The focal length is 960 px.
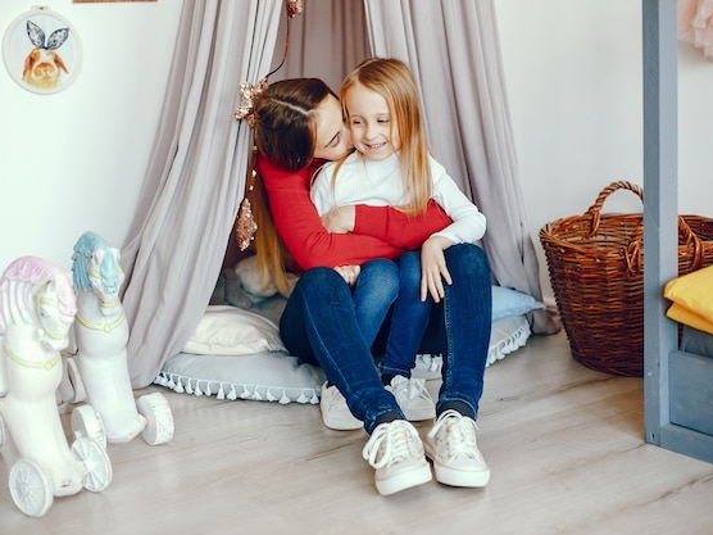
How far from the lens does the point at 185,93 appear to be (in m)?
2.45

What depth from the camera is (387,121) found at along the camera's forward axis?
2.25m

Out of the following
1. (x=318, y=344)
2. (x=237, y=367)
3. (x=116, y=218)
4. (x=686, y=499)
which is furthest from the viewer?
(x=116, y=218)

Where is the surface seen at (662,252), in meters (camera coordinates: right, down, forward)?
(0.60, -0.03, 1.90)

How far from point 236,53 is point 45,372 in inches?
39.1

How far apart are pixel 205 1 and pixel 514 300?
1.14 metres

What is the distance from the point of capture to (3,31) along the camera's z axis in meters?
2.70

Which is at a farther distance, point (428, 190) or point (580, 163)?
point (580, 163)

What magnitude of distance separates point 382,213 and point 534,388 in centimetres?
56

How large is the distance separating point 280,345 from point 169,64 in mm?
935

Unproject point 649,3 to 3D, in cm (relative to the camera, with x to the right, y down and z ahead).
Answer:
(55, -50, 182)

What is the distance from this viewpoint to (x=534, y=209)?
3.09m

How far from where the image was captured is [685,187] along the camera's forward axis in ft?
8.72

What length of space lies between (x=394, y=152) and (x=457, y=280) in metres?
0.40

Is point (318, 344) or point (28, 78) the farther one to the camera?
point (28, 78)

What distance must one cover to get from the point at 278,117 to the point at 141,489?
91cm

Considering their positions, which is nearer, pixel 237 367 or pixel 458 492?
pixel 458 492

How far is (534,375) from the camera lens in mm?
2450

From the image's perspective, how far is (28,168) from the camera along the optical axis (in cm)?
277

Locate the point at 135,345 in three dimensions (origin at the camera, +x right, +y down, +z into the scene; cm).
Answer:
(-56, 20, 242)

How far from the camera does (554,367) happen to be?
250cm

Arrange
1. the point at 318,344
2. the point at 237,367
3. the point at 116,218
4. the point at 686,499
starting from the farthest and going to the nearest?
the point at 116,218 > the point at 237,367 > the point at 318,344 > the point at 686,499

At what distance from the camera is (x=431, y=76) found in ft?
8.53
